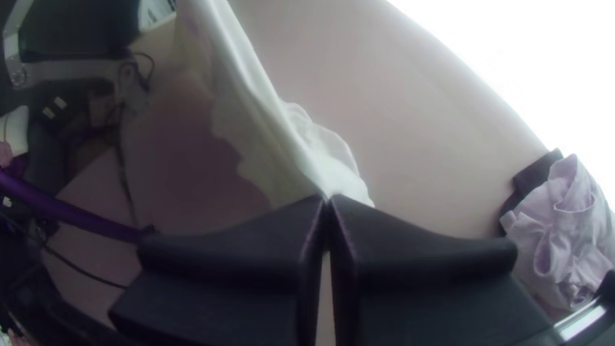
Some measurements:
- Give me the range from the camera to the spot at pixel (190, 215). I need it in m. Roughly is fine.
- 0.44 metres
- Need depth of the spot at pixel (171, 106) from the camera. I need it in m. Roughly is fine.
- 0.52 metres
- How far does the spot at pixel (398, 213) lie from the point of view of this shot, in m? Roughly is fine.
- 0.40 metres
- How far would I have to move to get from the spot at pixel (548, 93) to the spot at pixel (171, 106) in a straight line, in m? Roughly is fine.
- 0.87 metres
